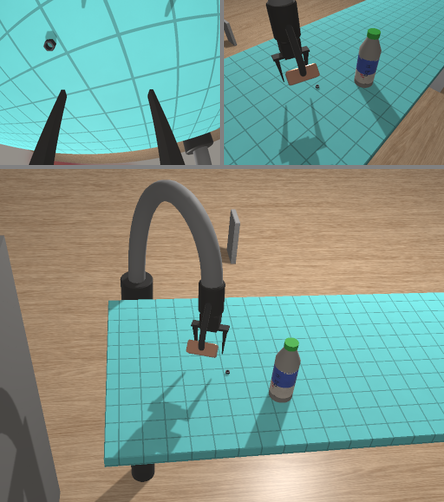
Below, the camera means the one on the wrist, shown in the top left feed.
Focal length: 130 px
[request] Looking from the camera, how much further away is point 59,139 than point 81,6?
[reply] 6.5 inches
[request] Looking from the camera, how much further away is point 138,111 than point 99,51?
[reply] 2.3 inches
[request] Looking from the camera, how much further away is point 138,123 than point 189,34?
[reply] 3.7 inches
[request] Estimate the distance that separates the nut @ 48,46 and point 189,34.
[reply] 4.9 inches
